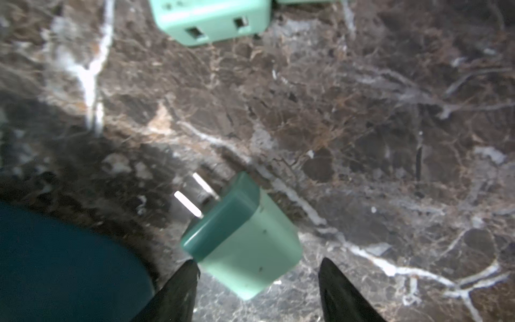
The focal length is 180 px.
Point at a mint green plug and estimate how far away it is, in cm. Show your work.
Pixel: (197, 21)
Endpoints: (156, 23), (269, 23)
Span in the image = 269 - 156 = 113 px
Physical span ≈ 4.0 cm
Depth = focal length × physical span / span in the image = 180 × 4.0 / 113 = 6.4 cm
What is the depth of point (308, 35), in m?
0.080
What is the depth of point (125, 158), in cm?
10.0
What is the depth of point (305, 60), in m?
0.082
